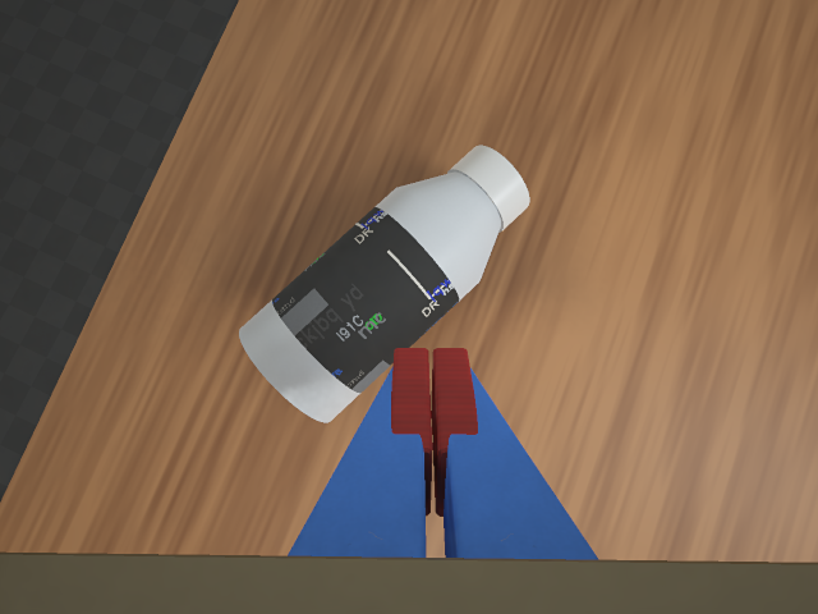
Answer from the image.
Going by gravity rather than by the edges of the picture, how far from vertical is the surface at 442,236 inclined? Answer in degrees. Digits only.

77

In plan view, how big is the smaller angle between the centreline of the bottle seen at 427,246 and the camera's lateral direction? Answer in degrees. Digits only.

43

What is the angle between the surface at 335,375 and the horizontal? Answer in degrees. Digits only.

38

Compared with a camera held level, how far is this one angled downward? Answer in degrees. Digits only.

84

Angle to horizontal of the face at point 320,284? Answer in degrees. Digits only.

28

